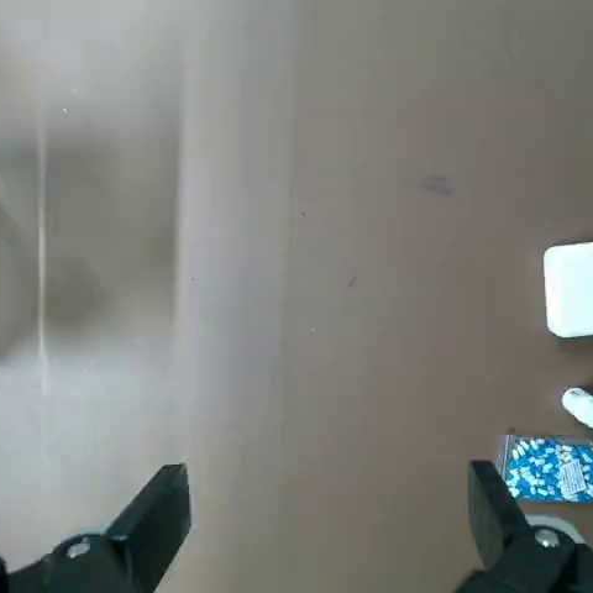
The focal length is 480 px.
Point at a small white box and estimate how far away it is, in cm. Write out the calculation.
Pixel: (581, 283)
Opposite edges: (579, 244), (585, 335)
Size in the image = √((585 − 579)² + (335 − 244)²) = 91 px
True size ≈ 10.6 cm
Depth = focal length × true size ÷ size in the image = 480 × 10.6 ÷ 91 = 55.9 cm
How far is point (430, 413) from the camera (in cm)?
60.0
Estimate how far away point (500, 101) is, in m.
0.556
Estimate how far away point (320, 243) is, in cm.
57.2
